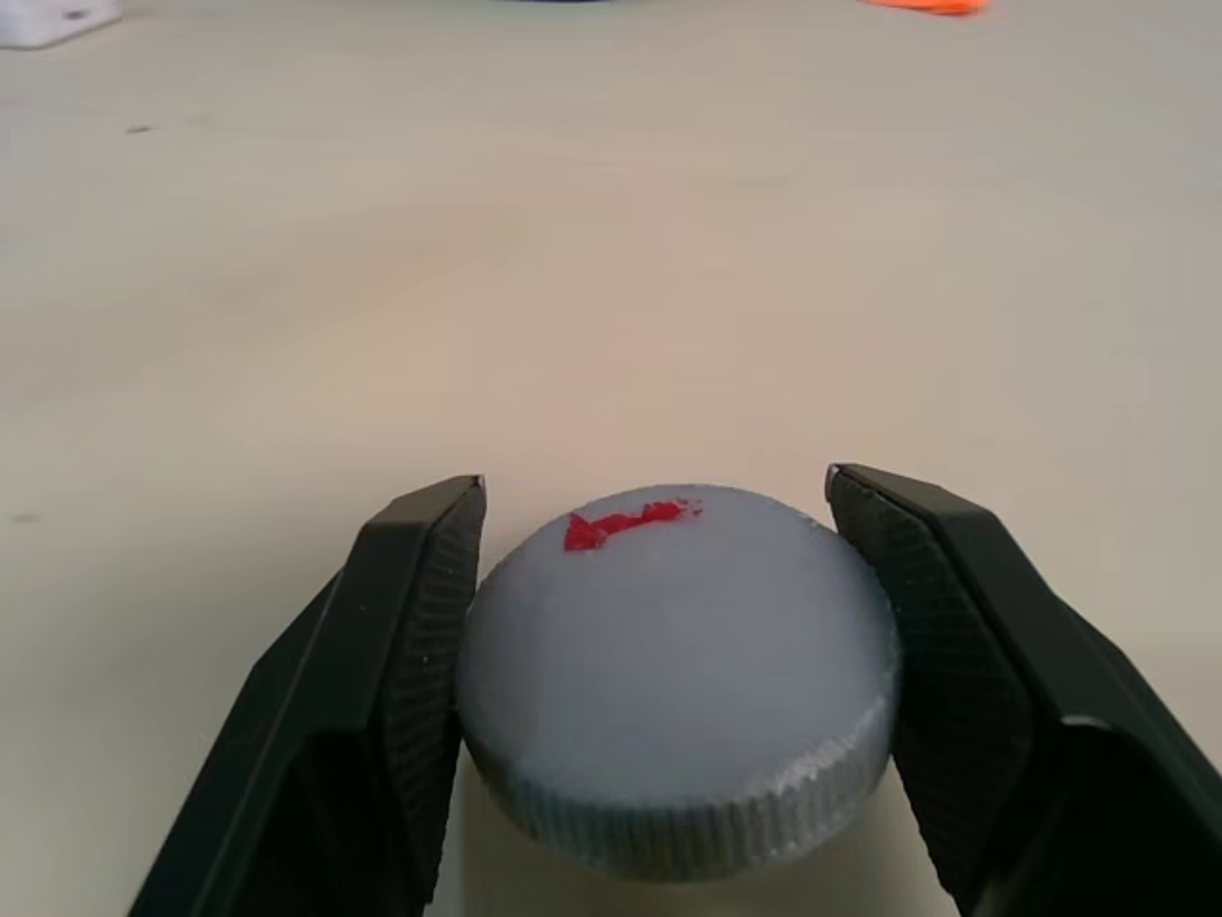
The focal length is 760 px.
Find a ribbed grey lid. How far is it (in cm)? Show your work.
Location: (680, 658)
Edges: (459, 682), (898, 682)
Apparent span = 898 - 459 = 439 px
Real span ≈ 4.3 cm
Distance from the camera = focal length · real span / apparent span = 760 · 4.3 / 439 = 7.4 cm
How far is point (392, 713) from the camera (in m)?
0.060
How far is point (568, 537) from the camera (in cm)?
8.7
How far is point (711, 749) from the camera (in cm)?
6.4
